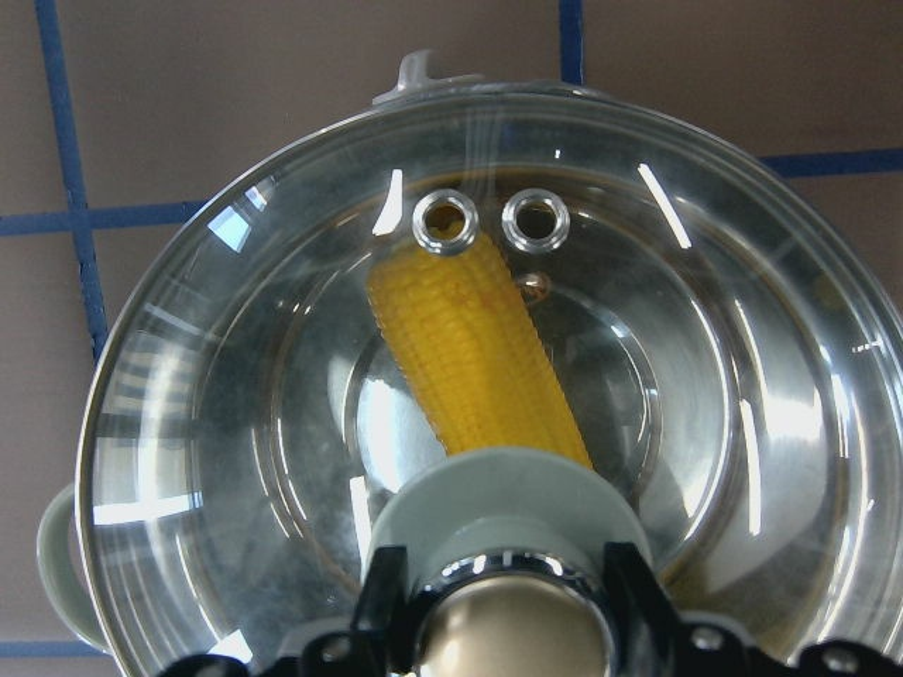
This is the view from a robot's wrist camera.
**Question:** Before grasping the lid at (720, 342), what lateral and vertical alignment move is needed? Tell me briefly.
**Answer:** The offset is 8.7 centimeters right and 4.9 centimeters up.

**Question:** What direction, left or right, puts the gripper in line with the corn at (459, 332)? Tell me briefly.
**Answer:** It's left for the corn at (459, 332).

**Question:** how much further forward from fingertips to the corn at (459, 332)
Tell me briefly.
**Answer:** Close to 6.3 centimeters.

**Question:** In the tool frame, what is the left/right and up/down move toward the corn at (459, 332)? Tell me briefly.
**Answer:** Go 1.1 centimeters left and 5.5 centimeters up.

